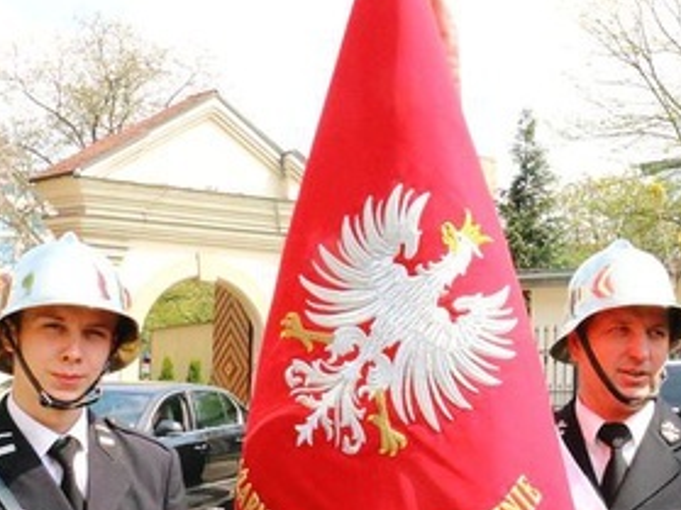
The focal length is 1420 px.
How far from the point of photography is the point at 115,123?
43979mm

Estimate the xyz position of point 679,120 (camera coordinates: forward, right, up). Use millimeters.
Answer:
(34597, 8337, 3342)

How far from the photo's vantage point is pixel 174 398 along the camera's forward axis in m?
15.7

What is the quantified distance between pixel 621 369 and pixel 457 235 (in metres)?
0.53

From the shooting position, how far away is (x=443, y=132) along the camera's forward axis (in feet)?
11.6

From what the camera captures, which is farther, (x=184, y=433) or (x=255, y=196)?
(x=255, y=196)

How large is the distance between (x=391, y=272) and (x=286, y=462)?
526 millimetres

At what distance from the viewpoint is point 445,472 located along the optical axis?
3.32 m

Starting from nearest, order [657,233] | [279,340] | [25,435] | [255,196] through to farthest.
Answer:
[25,435], [279,340], [255,196], [657,233]

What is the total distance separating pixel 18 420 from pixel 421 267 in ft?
3.28

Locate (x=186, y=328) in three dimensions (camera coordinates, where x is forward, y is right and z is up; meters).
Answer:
(35.25, -3.65, -1.78)

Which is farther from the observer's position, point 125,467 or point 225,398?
point 225,398

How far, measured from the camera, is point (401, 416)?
3.39m

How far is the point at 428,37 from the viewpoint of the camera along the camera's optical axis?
3.59 metres

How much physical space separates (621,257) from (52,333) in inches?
50.4

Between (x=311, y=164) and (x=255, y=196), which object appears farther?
(x=255, y=196)

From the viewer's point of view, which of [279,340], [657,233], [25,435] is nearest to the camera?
[25,435]

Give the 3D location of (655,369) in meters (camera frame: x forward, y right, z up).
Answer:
(3.27, 0.73, -0.27)

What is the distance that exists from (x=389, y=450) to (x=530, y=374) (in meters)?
0.38

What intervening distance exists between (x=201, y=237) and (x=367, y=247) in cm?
1885

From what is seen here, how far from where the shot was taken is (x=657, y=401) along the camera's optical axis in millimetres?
3367

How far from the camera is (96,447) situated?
3134 mm

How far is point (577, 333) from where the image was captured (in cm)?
333
